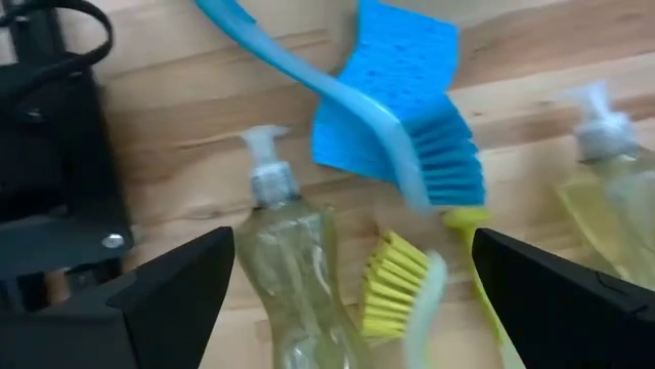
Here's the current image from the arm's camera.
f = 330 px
Measured from the fingertips, the blue sponge at (399, 72) is 5.5 inches away.
Ignoring sideways offset, the bottle at (292, 268) is ahead of the fingertips along the gripper's pointing direction by 2.3 inches.
The lateral offset of the bottle at (292, 268) from the gripper fingertips is 1.2 inches to the left.
The off-center distance of the blue brush at (440, 165) from the gripper centerline is 2.0 inches to the right.
The forward offset of the blue brush at (440, 165) from the gripper's fingertips along the gripper's axis is 3.2 inches.
